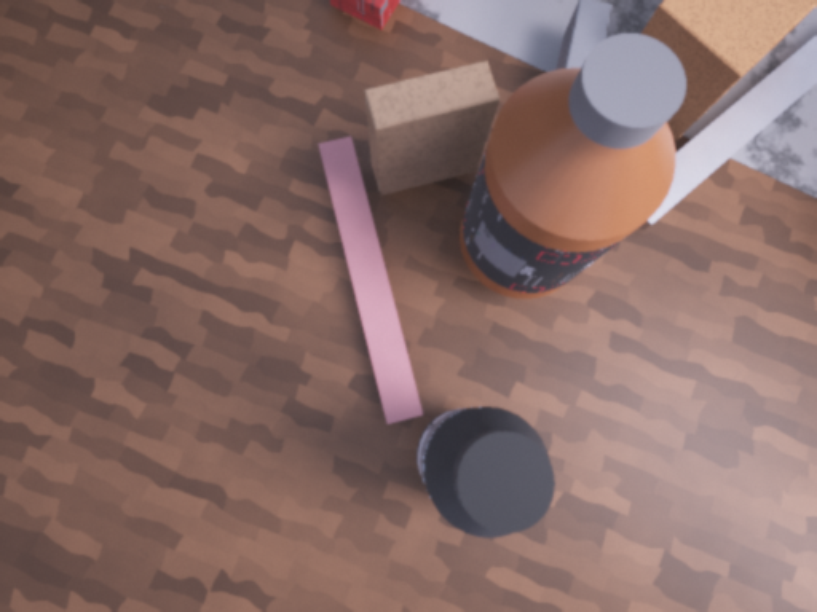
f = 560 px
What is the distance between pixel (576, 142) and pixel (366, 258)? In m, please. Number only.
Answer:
0.140
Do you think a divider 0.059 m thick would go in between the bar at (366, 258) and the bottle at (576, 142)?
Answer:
No
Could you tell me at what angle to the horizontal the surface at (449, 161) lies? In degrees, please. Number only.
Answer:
90
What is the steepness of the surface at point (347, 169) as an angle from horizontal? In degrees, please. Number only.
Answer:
0
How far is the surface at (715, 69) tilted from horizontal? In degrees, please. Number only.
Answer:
90
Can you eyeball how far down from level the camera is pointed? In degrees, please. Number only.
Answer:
79
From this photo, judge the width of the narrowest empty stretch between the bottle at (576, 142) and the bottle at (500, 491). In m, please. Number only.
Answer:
0.062
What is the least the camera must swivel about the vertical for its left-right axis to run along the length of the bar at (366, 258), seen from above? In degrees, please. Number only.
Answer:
76
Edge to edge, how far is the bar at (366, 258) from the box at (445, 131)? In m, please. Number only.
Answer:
0.007
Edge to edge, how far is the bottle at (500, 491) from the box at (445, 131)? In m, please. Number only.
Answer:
0.121
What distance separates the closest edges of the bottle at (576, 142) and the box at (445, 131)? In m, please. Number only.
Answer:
0.011
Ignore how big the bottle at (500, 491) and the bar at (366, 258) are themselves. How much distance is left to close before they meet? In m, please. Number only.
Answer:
0.006
